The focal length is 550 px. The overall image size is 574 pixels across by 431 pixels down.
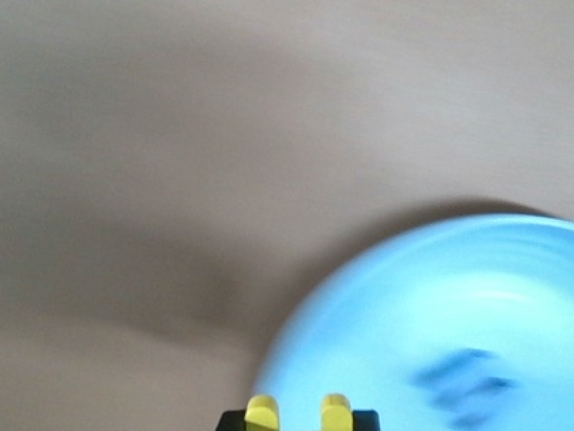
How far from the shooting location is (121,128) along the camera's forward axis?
0.22 m

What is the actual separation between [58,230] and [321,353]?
0.12 metres

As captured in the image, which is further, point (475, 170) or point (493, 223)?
point (475, 170)

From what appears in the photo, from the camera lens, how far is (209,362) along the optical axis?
0.800ft

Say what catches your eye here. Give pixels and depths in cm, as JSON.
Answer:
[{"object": "light-blue plate", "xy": [560, 322], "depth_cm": 23.3}]

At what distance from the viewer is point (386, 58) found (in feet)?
0.71

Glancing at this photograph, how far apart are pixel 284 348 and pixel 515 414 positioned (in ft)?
0.39

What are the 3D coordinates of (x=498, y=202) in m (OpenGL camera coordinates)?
(0.090, 0.006, -0.228)

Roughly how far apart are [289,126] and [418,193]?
6.0 centimetres

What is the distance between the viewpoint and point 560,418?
24.3cm

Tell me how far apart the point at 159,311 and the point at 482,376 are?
0.15 meters

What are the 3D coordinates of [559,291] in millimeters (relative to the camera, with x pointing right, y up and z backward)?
(119, -33, -229)

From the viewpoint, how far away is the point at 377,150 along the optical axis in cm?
22.4

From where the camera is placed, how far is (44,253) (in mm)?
235

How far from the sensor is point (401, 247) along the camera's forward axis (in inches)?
8.13

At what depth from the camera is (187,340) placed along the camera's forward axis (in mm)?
242

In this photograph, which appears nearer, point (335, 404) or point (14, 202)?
point (335, 404)

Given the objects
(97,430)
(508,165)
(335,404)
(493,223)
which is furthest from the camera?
(97,430)
